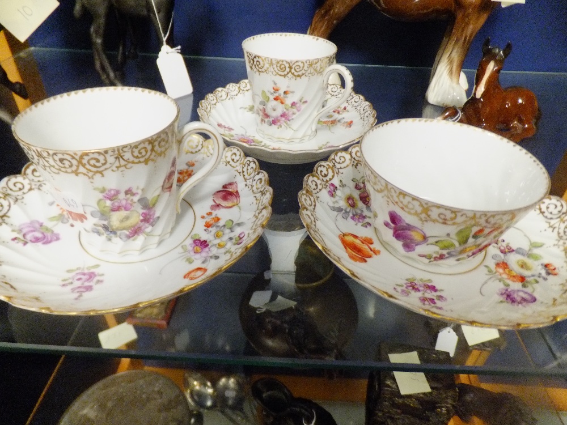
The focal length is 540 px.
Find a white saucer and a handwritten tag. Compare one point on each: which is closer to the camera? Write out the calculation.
White saucer: at (248, 139), depth ~ 35.4 cm
Handwritten tag: at (174, 72), depth ~ 39.4 cm
Depths: 35.4 < 39.4
Closer: white saucer
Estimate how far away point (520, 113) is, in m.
0.376
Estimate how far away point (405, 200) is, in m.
0.253
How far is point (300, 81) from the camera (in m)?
0.345
